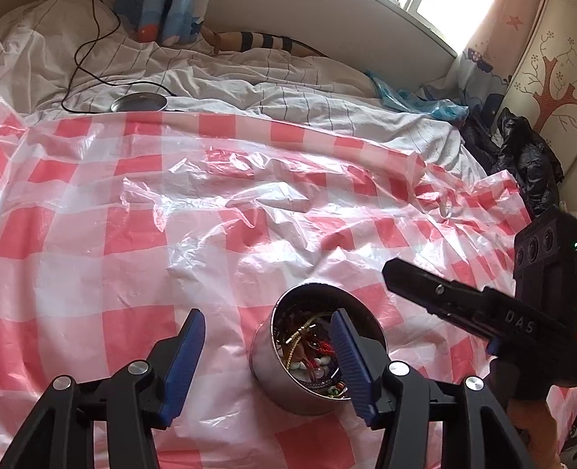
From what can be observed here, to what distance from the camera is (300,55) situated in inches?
31.72

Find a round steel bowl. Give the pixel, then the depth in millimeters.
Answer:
[290, 383], 154 millimeters

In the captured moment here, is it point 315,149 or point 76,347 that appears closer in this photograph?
point 76,347

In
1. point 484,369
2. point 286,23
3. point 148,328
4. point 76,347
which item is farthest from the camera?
point 286,23

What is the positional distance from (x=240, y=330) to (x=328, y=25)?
40.84 inches

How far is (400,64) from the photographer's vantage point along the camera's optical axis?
0.96 metres

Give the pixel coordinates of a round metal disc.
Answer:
(139, 103)

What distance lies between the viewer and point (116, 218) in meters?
0.21

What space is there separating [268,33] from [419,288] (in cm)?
94.3

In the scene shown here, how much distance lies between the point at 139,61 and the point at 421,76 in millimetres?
1185

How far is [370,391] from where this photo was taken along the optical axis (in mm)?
72

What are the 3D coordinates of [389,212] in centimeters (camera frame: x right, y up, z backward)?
(17.1, 3.8, -43.9)

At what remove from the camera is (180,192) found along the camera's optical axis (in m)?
0.27

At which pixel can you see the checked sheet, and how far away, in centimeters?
[90,241], 18.6 centimeters

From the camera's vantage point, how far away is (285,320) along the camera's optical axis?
20.5 cm

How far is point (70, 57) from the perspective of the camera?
335mm

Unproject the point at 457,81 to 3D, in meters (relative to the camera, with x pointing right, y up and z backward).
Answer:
(0.830, 0.741, -0.981)

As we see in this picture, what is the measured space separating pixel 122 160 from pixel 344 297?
11.49 inches

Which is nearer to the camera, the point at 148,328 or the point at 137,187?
the point at 148,328

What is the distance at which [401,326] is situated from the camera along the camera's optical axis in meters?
0.26
